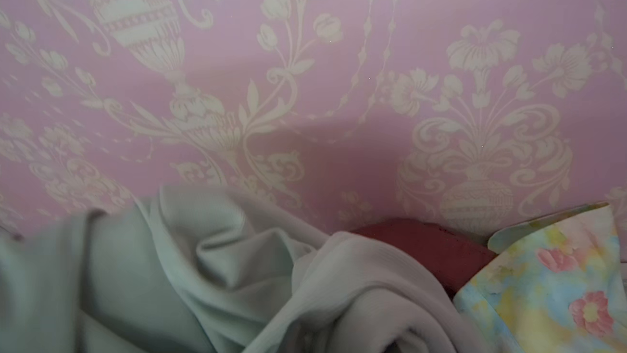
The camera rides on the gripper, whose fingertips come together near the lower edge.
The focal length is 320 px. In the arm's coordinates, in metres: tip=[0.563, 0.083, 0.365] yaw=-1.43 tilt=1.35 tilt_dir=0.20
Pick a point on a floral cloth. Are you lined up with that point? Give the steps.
Floral cloth: at (560, 309)
Where the gripper would land if lowered straight down: (330, 336)
Offset right in the picture ≈ 0.157 m
Offset up in the picture ≈ 0.104 m
Picture right, in the arm's axes = (cos(yaw), sin(yaw)) = (cos(-1.43), sin(-1.43)) = (0.140, -0.990)
Picture up, in the arm's axes = (-sin(yaw), cos(yaw)) = (0.990, 0.140)
Move = offset right × picture right + offset up × picture up = 0.157 × (0.140, -0.990) + 0.104 × (0.990, 0.140) = (0.125, -0.141) m
Target = tip + move = (0.563, 0.083) + (0.125, -0.141) = (0.688, -0.058) m
Distance to move = √(0.125² + (-0.141)²) = 0.188 m
Lined up (within 0.02 m)? 0.188 ≥ 0.02, so no
